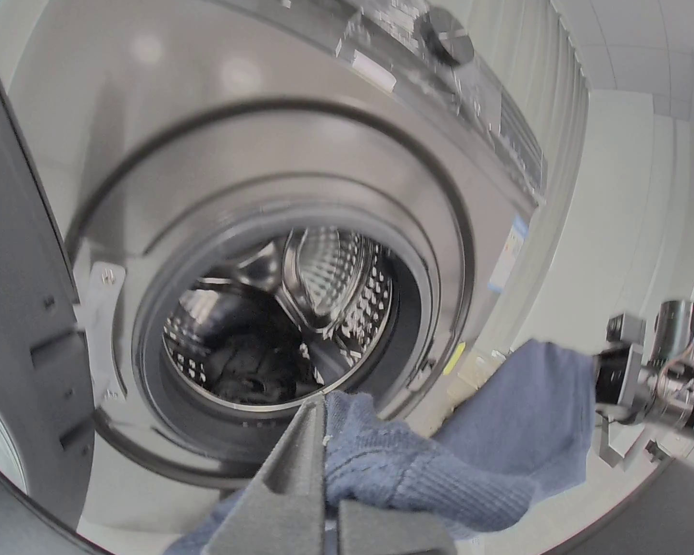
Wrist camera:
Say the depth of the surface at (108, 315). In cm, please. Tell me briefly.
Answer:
Somewhere near 13.4 cm.
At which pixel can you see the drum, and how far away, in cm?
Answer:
(258, 369), 42.1 cm
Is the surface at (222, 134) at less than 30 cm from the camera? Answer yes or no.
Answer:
yes
